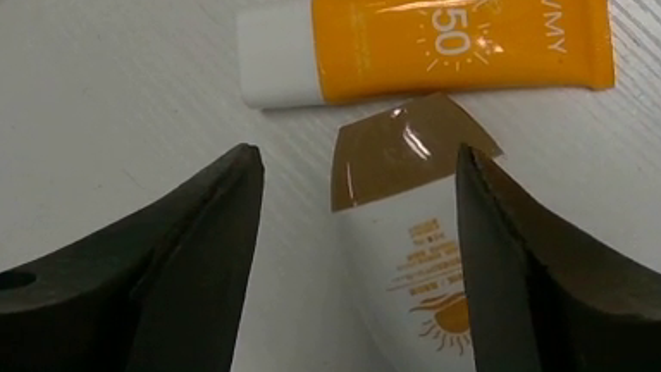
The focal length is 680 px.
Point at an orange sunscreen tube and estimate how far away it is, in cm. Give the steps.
Position in the image: (525, 21)
Edges: (237, 35), (607, 14)
Apparent span = √((607 - 237)² + (35 - 14)²) = 371 px
Real span ≈ 11.5 cm
Distance = focal length · real span / apparent span = 680 · 11.5 / 371 = 21.1 cm
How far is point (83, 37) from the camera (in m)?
0.247
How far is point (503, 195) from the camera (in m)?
0.113
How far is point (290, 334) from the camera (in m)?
0.230
